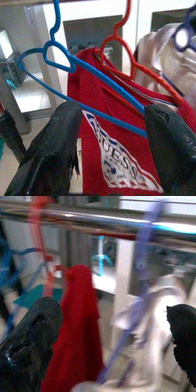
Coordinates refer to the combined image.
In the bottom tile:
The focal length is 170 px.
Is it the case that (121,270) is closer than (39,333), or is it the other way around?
(39,333)

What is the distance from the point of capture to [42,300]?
0.092m

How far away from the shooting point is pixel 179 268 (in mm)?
667

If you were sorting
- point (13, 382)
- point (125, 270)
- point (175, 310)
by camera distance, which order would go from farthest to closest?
point (125, 270), point (175, 310), point (13, 382)

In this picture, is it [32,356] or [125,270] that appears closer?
[32,356]

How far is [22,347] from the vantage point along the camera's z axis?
63mm

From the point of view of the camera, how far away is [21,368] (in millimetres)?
61

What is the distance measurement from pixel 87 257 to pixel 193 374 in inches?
42.38

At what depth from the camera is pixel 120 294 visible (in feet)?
2.539

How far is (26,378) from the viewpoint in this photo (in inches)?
2.46

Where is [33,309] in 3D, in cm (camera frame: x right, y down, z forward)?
(-3.2, 0.8, 8.4)

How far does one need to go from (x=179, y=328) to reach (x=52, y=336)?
0.068 m

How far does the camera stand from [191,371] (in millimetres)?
77

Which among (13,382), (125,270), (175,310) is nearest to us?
(13,382)

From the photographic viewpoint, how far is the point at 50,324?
0.084 metres

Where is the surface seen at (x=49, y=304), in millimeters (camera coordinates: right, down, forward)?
(-27, 6, 92)

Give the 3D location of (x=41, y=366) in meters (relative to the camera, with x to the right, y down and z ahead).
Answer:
(-0.024, 0.031, 0.071)

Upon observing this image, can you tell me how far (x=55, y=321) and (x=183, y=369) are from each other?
72 millimetres

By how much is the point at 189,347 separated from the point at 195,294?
588 millimetres

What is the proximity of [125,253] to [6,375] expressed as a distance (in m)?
0.638

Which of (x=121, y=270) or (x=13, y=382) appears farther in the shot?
(x=121, y=270)

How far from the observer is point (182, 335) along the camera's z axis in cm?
8.6
